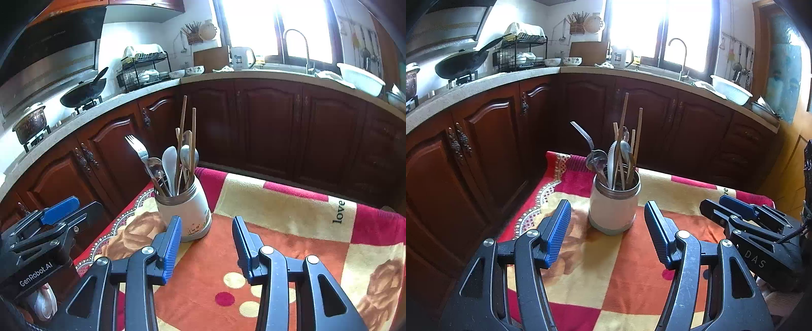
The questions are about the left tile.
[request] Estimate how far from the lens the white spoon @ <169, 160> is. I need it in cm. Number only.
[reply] 29.5
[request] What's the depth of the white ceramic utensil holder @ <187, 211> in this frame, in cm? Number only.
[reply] 27.2
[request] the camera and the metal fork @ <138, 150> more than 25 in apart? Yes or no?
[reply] no
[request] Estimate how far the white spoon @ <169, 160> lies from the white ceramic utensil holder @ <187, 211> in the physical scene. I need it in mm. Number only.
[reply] 102
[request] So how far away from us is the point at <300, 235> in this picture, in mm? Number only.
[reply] 272
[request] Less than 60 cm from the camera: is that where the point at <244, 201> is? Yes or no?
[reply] yes
